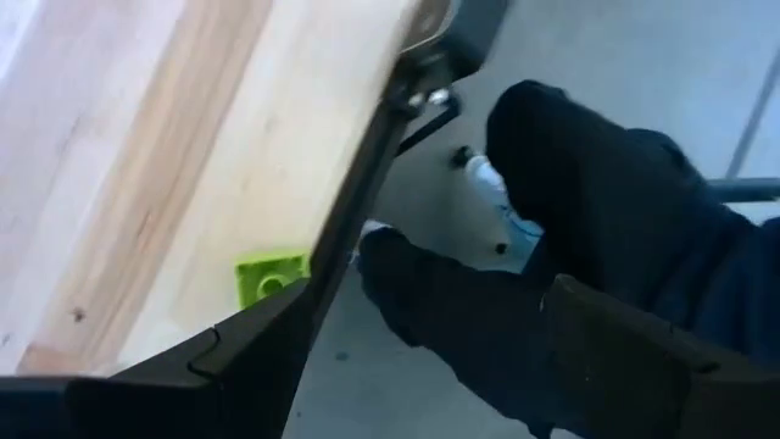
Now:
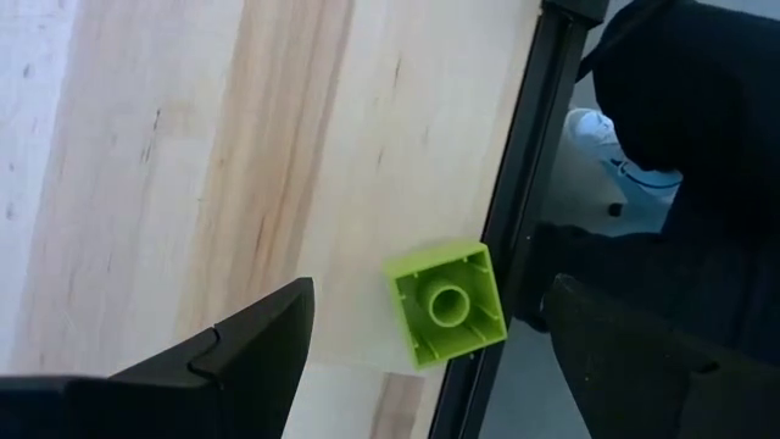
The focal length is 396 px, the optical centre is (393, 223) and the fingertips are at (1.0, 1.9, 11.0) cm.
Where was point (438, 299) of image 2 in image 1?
[266, 285]
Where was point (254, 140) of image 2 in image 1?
[151, 154]
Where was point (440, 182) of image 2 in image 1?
[287, 206]
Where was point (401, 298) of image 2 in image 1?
[238, 280]
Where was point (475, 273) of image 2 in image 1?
[294, 270]
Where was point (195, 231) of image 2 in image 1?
[91, 213]
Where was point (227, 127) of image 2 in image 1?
[131, 140]
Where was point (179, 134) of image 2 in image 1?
[93, 135]
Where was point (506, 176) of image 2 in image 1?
[339, 210]
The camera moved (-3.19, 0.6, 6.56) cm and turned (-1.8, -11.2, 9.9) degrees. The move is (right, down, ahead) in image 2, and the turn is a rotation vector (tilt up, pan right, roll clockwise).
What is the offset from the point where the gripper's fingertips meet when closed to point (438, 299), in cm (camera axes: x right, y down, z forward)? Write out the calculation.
Match in image 1: (266, 285)
Lens distortion: small
Corrected for the turn = (266, 285) rotated by (1.8, 11.2, -9.9) degrees = (358, 284)
Disparity in x = 358 - 438 = -80 px
Pixels from centre = 358 - 393 = -35 px
Depth = (focal length · move right - pixels from centre · move ahead) / disparity = (396 · (-3.19) - (-35) · 6.56) / (-80) = (-1263.24 - (-229.6)) / (-80) = -1033.64 / (-80) = 12.9 cm
Right of the camera = (x - centre x) · depth / focal length = (438 - 393) · 12.9 / 396 = 1.5 cm
Down from the camera = (y - centre y) · depth / focal length = (299 - 223) · 12.9 / 396 = 2.5 cm
From the fingertips = (right, down, depth) - fingertips = (1.5, 2.5, 12.9) - (1.0, 1.9, 11.0) = (0.5, 0.6, 1.9) cm
Between the fingers? no
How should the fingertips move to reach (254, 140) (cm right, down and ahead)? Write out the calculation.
Match in image 1: (151, 154)
Lens distortion: small
Corrected for the turn = (151, 154) rotated by (1.8, 11.2, -9.9) degrees = (238, 181)
Disparity in y = 181 - 140 = 41 px
Pixels from centre = 181 - 223 = -42 px
Depth = (focal length · move down - pixels from centre · move ahead) / disparity = (396 · 0.6 - (-42) · 6.56) / 41 = (237.6 - (-275.52)) / 41 = 513.12 / 41 = 12.5 cm
Right of the camera = (x - centre x) · depth / focal length = (254 - 393) · 12.5 / 396 = -4.4 cm
Down from the camera = (y - centre y) · depth / focal length = (140 - 223) · 12.5 / 396 = -2.6 cm
From the fingertips = (right, down, depth) - fingertips = (-4.4, -2.6, 12.5) - (1.0, 1.9, 11.0) = (-5.4, -4.5, 1.5) cm
Between the fingers? no
